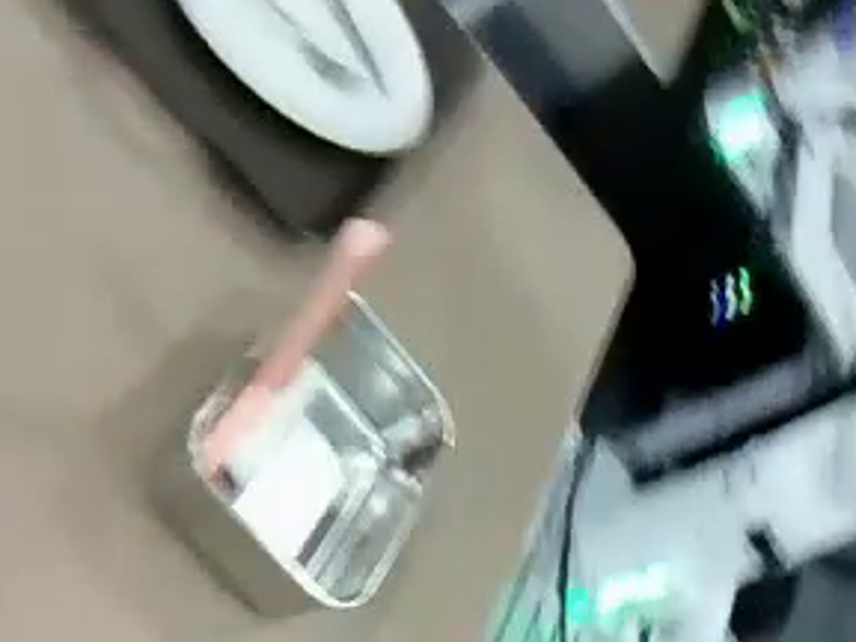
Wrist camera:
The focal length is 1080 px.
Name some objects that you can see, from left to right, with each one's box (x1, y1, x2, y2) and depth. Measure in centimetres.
metal container: [158, 297, 455, 615], 67.4 cm
pink stick: [199, 217, 392, 476], 53.8 cm

